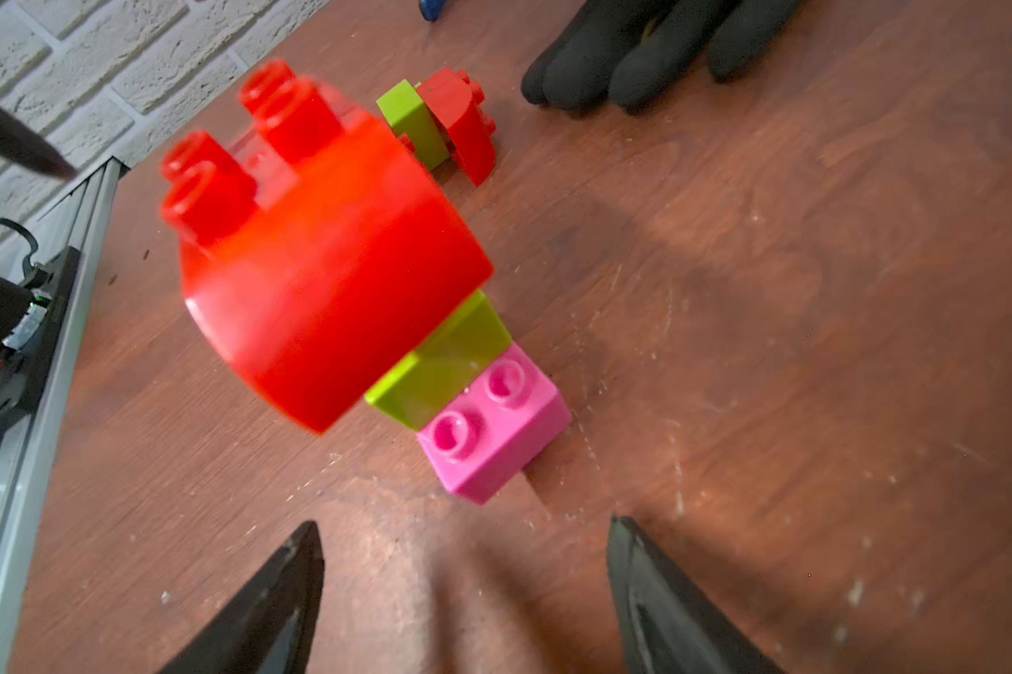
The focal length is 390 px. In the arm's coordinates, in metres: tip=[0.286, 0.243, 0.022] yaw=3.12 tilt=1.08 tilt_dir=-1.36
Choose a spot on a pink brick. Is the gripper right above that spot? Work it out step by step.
Pink brick: at (498, 425)
Going straight down, the gripper lands at: (491, 548)
Gap right in the image ~ 0.016 m
Gap up in the image ~ 0.019 m
Image right, in the arm's axes = (cos(yaw), sin(yaw)) = (cos(3.12), sin(3.12)) = (-1.000, 0.022)
Image up, in the arm's axes = (-sin(yaw), cos(yaw)) = (-0.022, -1.000)
Move = gap right * image right + gap up * image up = 0.016 * (-1.000, 0.022) + 0.019 * (-0.022, -1.000) = (-0.016, -0.019) m
New position = tip + move = (0.286, 0.243) + (-0.016, -0.019) = (0.270, 0.224) m
Length of the move = sqrt((-0.016)**2 + (-0.019)**2) = 0.025 m
Lined up (within 0.02 m)? 0.025 >= 0.02, so no
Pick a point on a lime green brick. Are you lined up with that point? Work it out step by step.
Lime green brick: at (444, 364)
Going straight down, the gripper lands at: (491, 548)
Gap right in the image ~ 0.008 m (measured parallel to the ground, though from here the point appears left of the landing spot)
Gap up in the image ~ 0.028 m
Image right, in the arm's axes = (cos(yaw), sin(yaw)) = (cos(3.12), sin(3.12)) = (-1.000, 0.022)
Image up, in the arm's axes = (-sin(yaw), cos(yaw)) = (-0.022, -1.000)
Move = gap right * image right + gap up * image up = 0.008 * (-1.000, 0.022) + 0.028 * (-0.022, -1.000) = (-0.009, -0.028) m
New position = tip + move = (0.286, 0.243) + (-0.009, -0.028) = (0.277, 0.215) m
Length of the move = sqrt((-0.009)**2 + (-0.028)**2) = 0.029 m
Lined up (within 0.02 m)? 0.029 >= 0.02, so no
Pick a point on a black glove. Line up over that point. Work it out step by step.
Black glove: at (640, 54)
Going straight down, the gripper lands at: (491, 548)
Gap right in the image ~ 0.073 m
Gap up in the image ~ 0.154 m
Image right, in the arm's axes = (cos(yaw), sin(yaw)) = (cos(3.12), sin(3.12)) = (-1.000, 0.022)
Image up, in the arm's axes = (-sin(yaw), cos(yaw)) = (-0.022, -1.000)
Move = gap right * image right + gap up * image up = 0.073 * (-1.000, 0.022) + 0.154 * (-0.022, -1.000) = (-0.076, -0.152) m
New position = tip + move = (0.286, 0.243) + (-0.076, -0.152) = (0.210, 0.091) m
Length of the move = sqrt((-0.076)**2 + (-0.152)**2) = 0.170 m
Already lined up (within 0.02 m)? 0.170 >= 0.02, so no
